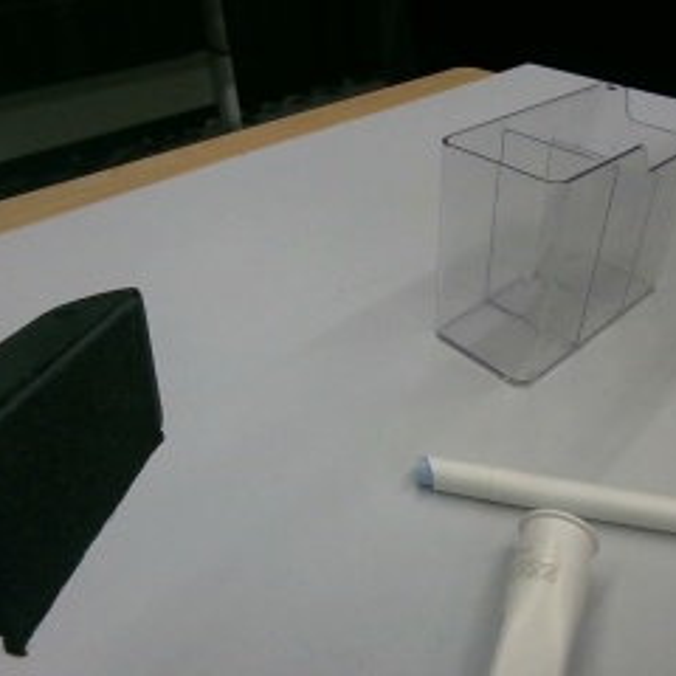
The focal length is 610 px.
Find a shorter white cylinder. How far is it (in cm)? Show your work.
Position in the image: (545, 584)
Endpoints: (509, 589), (584, 604)
Apparent size = √((584 - 509)² + (604 - 589)²) = 76 px
Real size ≈ 2.3 cm
Distance = focal length × real size / apparent size = 610 × 2.3 / 76 = 18.5 cm
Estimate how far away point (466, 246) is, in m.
0.27
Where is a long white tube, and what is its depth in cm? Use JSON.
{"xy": [618, 502], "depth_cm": 22.5}
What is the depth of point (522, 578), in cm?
18.7
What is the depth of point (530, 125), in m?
0.29
